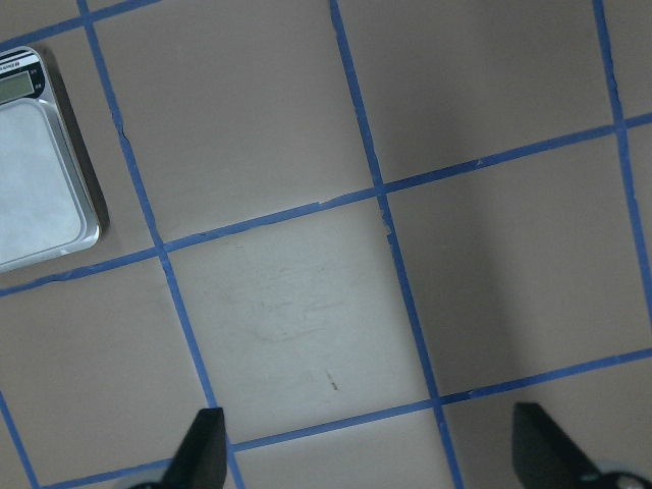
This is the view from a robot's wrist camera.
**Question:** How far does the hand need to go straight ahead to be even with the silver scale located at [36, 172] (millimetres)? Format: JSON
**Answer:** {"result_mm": 308}

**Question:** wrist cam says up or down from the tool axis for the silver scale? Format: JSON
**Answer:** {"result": "up"}

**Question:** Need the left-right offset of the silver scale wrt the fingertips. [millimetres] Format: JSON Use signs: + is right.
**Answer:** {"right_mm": -299}

